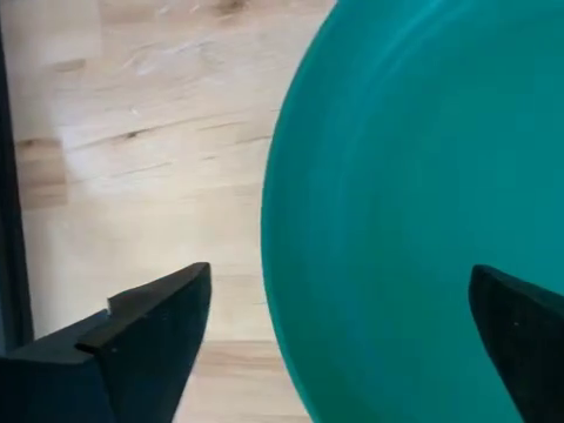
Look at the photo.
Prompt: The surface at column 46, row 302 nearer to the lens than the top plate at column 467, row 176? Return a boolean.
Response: false

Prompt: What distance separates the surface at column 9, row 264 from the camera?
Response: 23.5 cm

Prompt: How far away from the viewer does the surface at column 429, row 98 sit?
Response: 16.8 cm

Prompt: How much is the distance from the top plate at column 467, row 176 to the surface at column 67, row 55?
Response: 23.6 cm

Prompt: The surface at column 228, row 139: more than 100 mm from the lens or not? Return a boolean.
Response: true

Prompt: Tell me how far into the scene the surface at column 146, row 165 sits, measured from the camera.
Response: 22.3 cm

